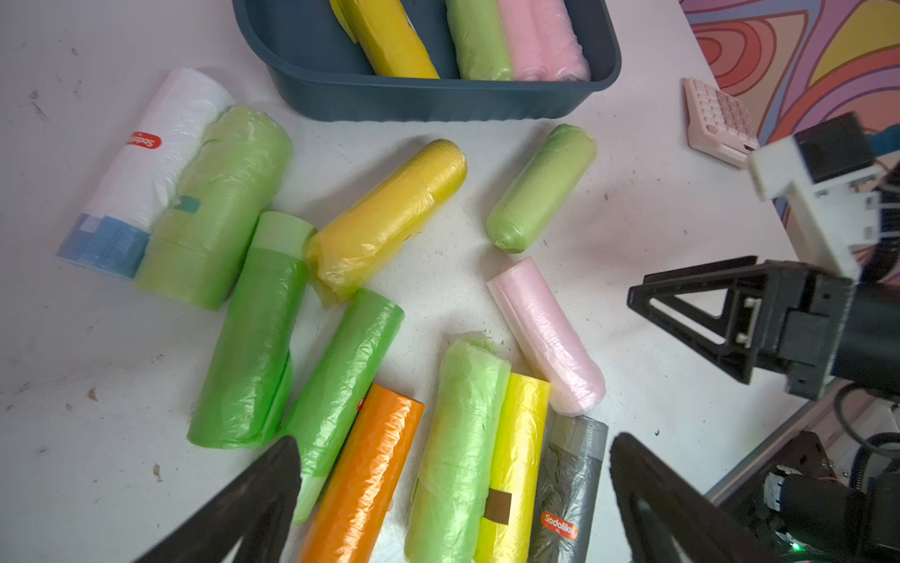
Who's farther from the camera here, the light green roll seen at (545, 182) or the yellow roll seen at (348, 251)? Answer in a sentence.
From the camera's viewpoint, the farther of the light green roll seen at (545, 182) and the yellow roll seen at (348, 251) is the light green roll.
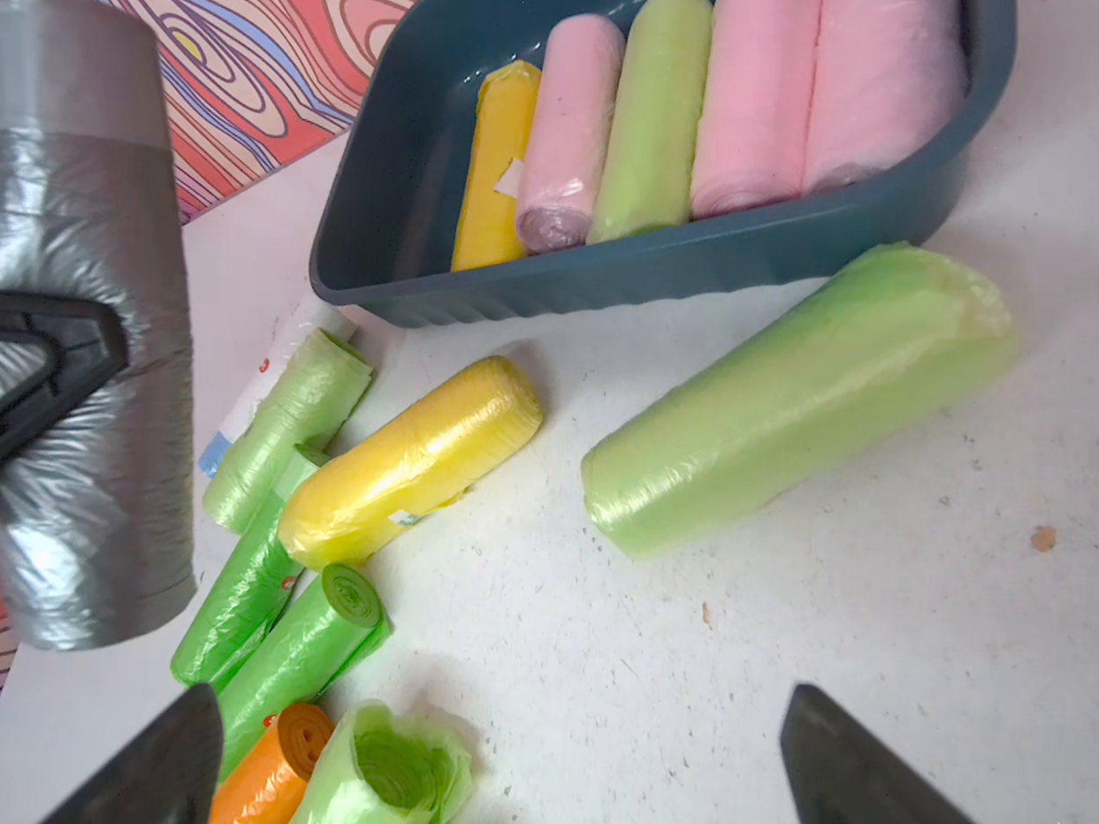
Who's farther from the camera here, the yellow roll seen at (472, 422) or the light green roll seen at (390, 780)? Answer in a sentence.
From the camera's viewpoint, the farther of the yellow roll seen at (472, 422) and the light green roll seen at (390, 780) is the yellow roll.
